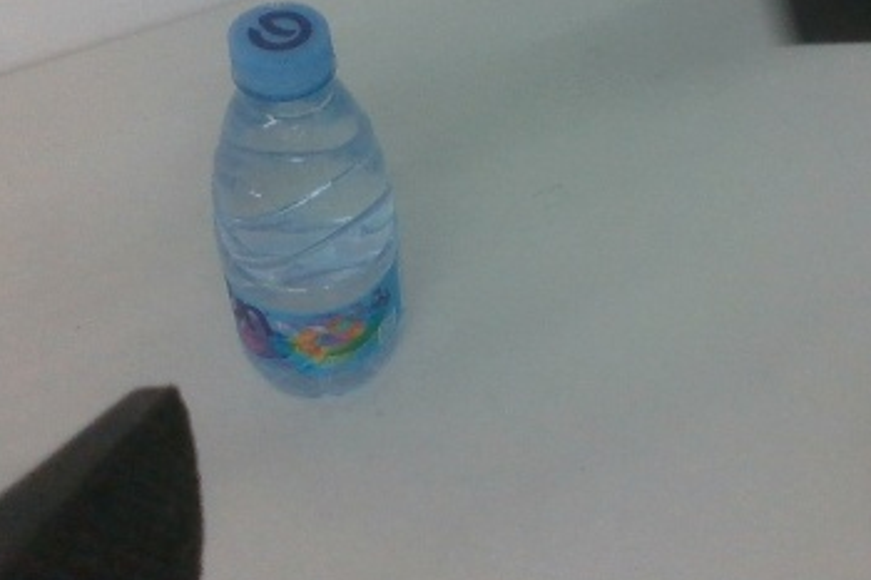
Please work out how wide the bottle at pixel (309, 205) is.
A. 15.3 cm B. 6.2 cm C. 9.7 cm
B.
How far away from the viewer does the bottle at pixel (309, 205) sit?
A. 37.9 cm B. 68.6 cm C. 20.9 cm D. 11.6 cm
A.
